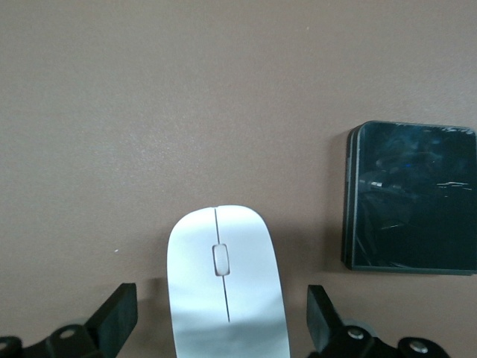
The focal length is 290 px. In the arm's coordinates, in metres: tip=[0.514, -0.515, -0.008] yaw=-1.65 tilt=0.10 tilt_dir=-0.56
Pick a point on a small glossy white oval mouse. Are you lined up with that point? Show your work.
Small glossy white oval mouse: at (226, 287)
Spot straight below the gripper: (222, 291)
Gap right in the image ~ 0.002 m
Gap up in the image ~ 0.009 m
Image right, in the arm's axes = (cos(yaw), sin(yaw)) = (cos(-1.65), sin(-1.65)) = (-0.079, -0.997)
Image up, in the arm's axes = (-sin(yaw), cos(yaw)) = (0.997, -0.079)
Move = gap right * image right + gap up * image up = 0.002 * (-0.079, -0.997) + 0.009 * (0.997, -0.079) = (0.009, -0.003) m
Goal = tip + move = (0.514, -0.515) + (0.009, -0.003) = (0.523, -0.518) m
Distance to move = sqrt(0.009**2 + (-0.003)**2) = 0.009 m
Lined up (within 0.02 m)? 0.009 < 0.02, so yes
